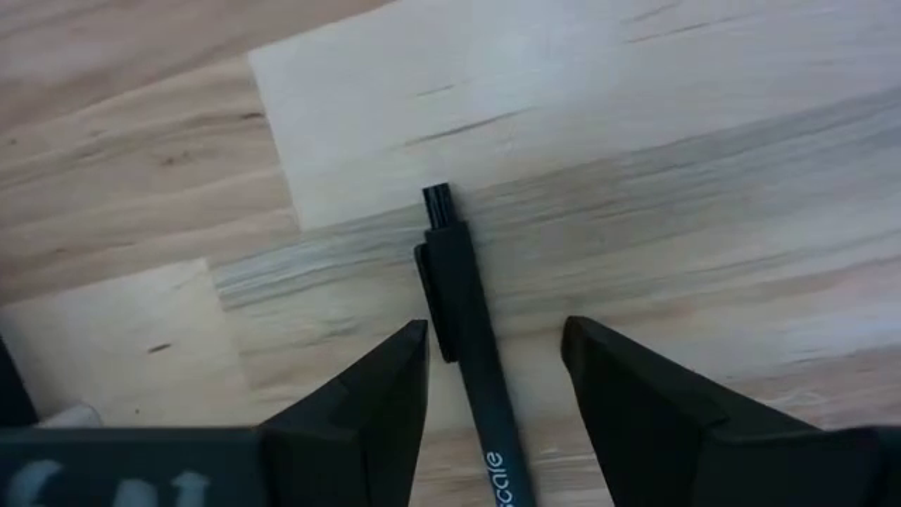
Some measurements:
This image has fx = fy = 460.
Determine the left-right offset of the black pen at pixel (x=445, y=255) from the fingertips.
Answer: left 0.5 in
